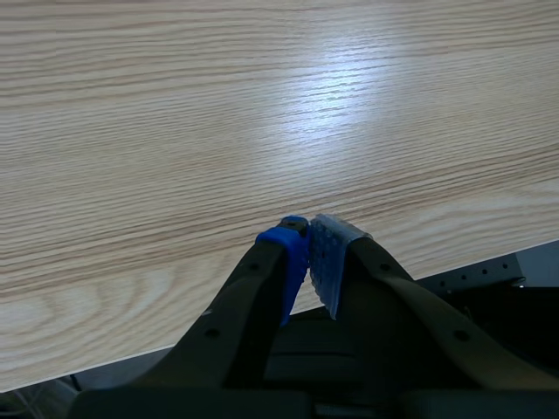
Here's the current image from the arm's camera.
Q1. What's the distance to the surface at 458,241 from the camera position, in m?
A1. I'd say 0.182 metres.

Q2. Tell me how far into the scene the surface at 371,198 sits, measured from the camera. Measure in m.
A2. About 0.179 metres from the camera.

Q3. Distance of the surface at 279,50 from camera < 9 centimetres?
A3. no

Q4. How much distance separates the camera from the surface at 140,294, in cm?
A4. Approximately 15.3 centimetres.

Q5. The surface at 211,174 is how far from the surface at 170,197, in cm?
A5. Just about 2.3 centimetres.

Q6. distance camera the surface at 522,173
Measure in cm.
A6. 19.7 centimetres.

